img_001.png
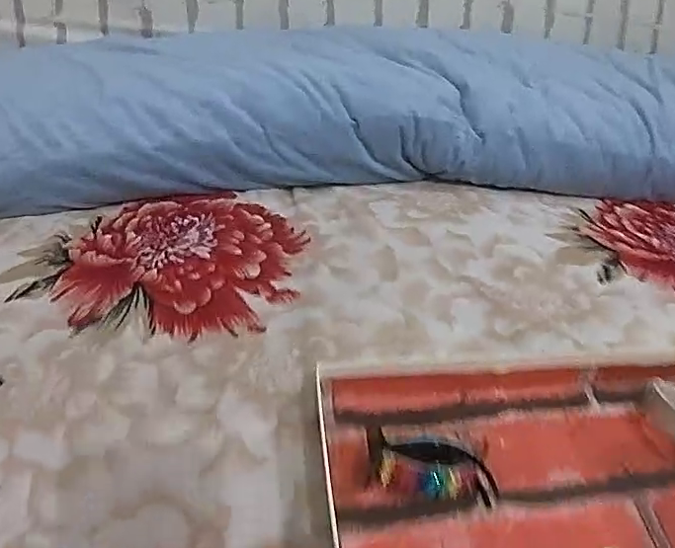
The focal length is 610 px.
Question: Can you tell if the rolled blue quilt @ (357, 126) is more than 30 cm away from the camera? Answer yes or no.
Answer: Yes.

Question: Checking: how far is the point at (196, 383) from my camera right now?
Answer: 43.5 cm.

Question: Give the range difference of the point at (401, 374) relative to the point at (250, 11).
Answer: -59.6 cm.

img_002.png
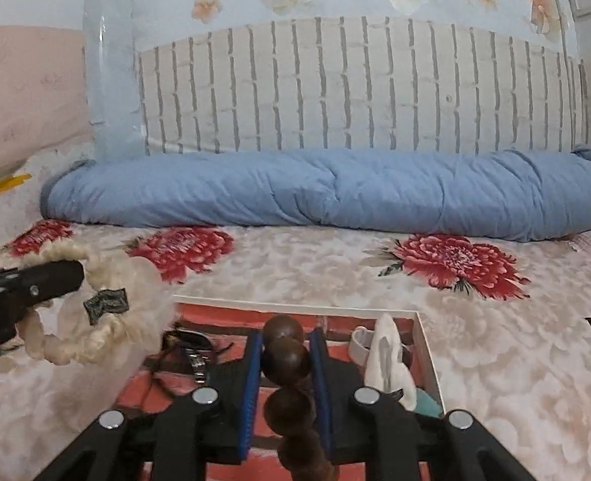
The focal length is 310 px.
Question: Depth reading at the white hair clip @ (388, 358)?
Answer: 27.3 cm.

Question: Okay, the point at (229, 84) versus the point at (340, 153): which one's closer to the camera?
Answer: The point at (340, 153).

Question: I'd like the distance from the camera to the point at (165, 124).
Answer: 112.2 cm.

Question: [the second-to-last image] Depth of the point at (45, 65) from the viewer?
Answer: 76.3 cm.

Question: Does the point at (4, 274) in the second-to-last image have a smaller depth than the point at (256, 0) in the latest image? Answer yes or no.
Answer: Yes.

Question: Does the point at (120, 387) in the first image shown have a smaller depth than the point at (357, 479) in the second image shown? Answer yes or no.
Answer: No.

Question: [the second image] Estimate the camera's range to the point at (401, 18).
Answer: 83.7 cm.

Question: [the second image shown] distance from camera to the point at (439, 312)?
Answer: 39.5 cm.

